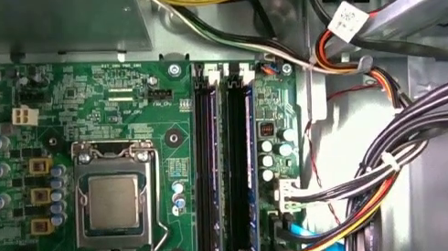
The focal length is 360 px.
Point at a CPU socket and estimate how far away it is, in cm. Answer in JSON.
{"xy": [116, 172], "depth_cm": 22.3}
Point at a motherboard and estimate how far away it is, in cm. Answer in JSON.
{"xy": [90, 187], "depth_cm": 22.1}
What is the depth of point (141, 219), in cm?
22.3
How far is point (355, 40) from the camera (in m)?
0.174
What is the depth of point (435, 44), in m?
0.198
